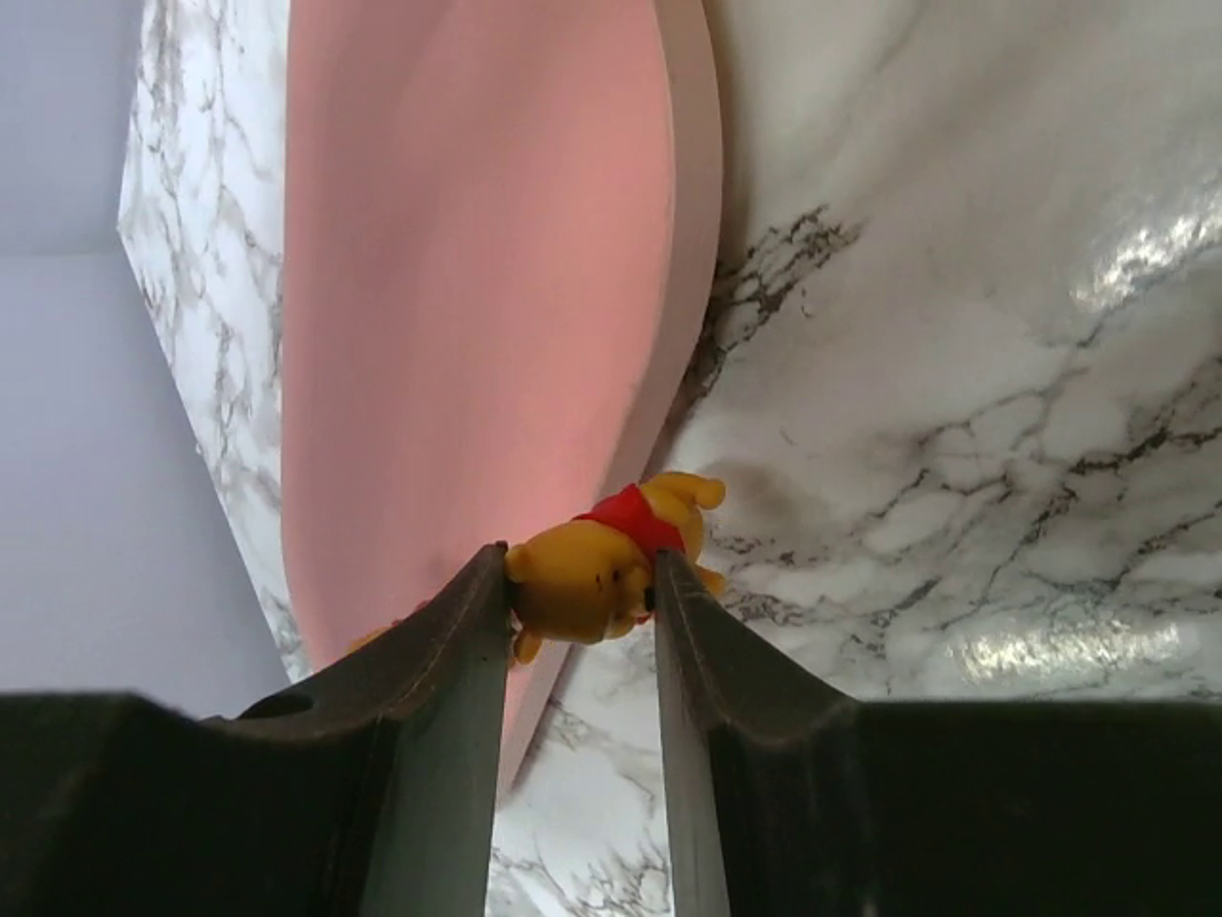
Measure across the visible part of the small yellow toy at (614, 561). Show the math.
Real span ≈ 2.5 cm
Edge pixels: (592, 509), (640, 623)
Apparent span = √((640 - 592)² + (623 - 509)²) = 124 px
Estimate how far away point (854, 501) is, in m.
0.165
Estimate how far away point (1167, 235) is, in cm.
11.3
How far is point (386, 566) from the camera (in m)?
0.291
